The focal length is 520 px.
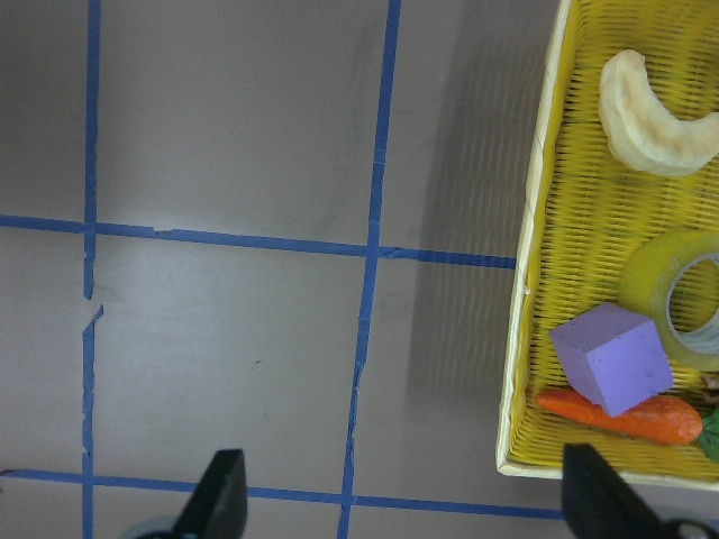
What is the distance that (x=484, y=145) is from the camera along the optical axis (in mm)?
439

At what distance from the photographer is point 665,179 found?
44.1 cm

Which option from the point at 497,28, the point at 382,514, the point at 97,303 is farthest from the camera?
the point at 382,514

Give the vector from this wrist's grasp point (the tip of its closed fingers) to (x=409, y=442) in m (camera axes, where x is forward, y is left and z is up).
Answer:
(0.323, -0.033, -0.101)

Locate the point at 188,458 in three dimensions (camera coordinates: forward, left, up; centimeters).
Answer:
(48.5, 16.1, -17.5)

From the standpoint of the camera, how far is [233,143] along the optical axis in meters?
0.437

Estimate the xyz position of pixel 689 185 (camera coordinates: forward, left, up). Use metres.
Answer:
(0.443, -0.279, 0.073)

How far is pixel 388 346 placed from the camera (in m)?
0.468

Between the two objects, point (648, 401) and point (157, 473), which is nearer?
point (648, 401)

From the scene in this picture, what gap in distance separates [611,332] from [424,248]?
16.2cm

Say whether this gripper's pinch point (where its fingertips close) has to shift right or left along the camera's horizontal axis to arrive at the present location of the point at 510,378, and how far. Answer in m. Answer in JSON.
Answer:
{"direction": "right", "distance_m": 0.102}

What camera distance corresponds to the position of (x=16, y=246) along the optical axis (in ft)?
1.481

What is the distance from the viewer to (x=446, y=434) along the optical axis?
1.582 feet

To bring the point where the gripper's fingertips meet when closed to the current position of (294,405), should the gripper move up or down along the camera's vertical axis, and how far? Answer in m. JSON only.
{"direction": "down", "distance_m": 0.065}

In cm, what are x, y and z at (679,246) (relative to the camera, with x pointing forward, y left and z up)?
(41.1, -25.1, 2.0)

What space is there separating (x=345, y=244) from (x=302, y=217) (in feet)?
0.142

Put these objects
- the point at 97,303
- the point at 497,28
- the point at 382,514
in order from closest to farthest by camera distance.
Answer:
the point at 497,28, the point at 97,303, the point at 382,514

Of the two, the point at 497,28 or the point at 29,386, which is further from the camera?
the point at 29,386

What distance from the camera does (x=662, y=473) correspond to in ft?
1.359

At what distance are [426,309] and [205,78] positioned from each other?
0.270m

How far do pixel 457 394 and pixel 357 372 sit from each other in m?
0.094

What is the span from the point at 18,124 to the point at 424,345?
1.290 feet

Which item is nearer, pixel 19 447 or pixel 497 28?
pixel 497 28

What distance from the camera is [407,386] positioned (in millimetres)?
474

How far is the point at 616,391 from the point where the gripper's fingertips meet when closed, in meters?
0.302

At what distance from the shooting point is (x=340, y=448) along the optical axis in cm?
48.4

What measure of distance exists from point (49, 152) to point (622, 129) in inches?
18.18
